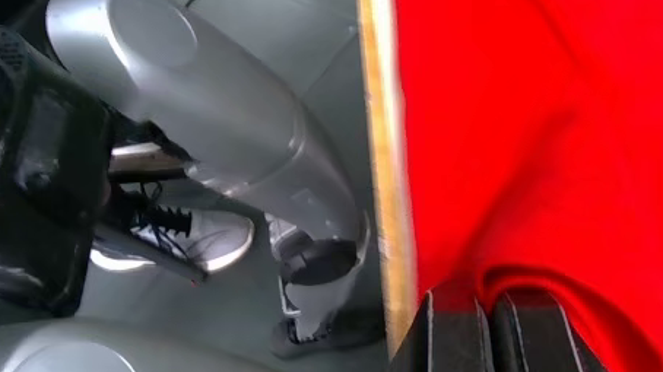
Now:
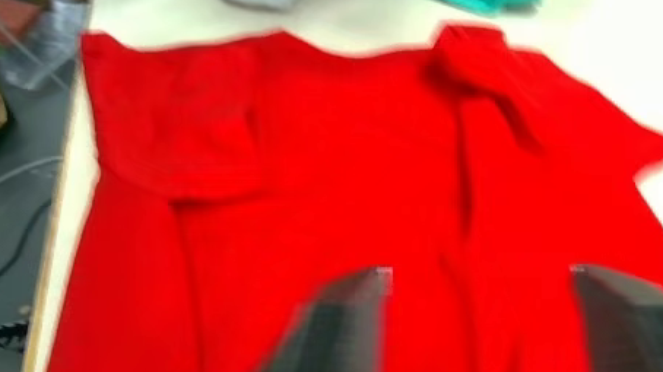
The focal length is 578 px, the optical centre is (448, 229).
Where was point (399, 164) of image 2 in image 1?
out of view
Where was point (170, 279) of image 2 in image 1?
out of view
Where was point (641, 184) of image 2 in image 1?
out of view
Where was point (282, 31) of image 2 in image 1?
out of view
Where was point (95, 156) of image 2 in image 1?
out of view
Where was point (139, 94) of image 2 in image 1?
out of view
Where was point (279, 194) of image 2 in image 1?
out of view
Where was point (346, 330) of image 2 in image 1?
on the gripper
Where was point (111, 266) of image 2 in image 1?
out of view
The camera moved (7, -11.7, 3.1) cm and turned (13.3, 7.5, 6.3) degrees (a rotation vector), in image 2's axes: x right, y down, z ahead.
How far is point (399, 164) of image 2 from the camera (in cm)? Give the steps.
Match in image 1: out of view, so can't triangulate
Depth by eye ≈ 28.5 cm
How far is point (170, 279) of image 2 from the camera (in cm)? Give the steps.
Match in image 1: out of view, so can't triangulate
Depth by eye ≈ 22.3 cm
